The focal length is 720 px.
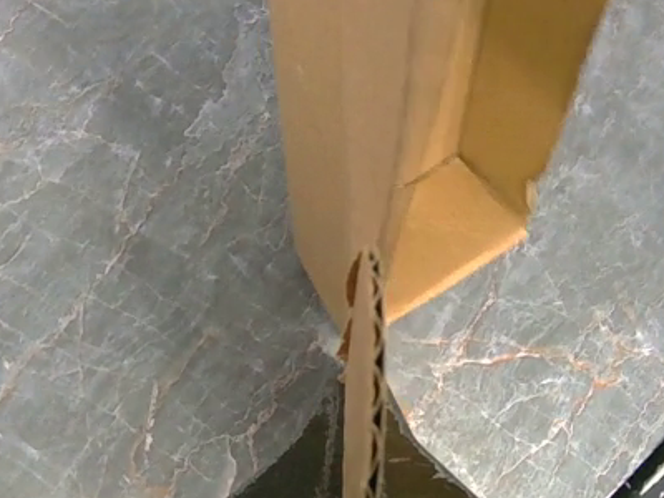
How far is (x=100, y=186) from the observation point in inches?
11.91

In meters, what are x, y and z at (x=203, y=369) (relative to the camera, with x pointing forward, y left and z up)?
(0.294, 0.053, -0.050)

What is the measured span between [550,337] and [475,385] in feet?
0.146

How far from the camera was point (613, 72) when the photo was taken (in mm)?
372

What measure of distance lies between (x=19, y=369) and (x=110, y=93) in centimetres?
12.0

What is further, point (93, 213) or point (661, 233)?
point (661, 233)

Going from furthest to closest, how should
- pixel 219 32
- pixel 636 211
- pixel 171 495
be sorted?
pixel 636 211
pixel 219 32
pixel 171 495

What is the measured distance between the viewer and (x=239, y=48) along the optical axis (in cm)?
33.0

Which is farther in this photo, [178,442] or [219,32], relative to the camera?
[219,32]

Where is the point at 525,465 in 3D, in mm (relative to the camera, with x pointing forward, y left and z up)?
(313, -87, -98)

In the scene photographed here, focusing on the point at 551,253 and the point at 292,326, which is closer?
the point at 292,326

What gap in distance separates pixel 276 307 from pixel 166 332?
0.046 metres

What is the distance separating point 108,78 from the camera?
314mm

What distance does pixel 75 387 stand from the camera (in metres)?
0.282

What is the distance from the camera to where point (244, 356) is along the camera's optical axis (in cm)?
29.9

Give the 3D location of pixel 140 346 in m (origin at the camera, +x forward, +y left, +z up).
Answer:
(0.291, 0.077, -0.040)

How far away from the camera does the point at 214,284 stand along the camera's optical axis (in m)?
0.303

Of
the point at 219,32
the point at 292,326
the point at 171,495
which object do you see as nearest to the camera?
the point at 171,495

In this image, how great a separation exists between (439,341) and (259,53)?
152 mm

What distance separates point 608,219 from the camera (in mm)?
351

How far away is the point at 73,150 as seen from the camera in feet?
0.997

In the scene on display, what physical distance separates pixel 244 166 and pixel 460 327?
0.119m

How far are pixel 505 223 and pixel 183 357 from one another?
14.9 centimetres
